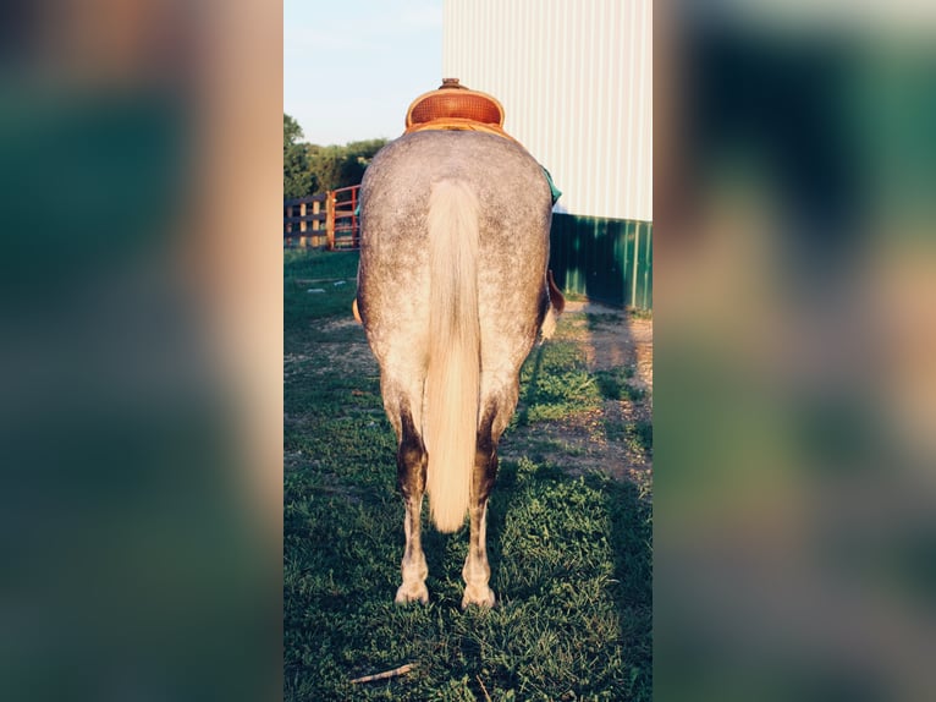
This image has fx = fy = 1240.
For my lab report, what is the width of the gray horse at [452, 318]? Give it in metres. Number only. 0.643
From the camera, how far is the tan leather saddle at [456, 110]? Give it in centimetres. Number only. 447.1
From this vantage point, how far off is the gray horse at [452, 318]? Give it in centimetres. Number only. 404.7
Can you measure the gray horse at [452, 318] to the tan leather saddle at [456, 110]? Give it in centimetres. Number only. 87.3
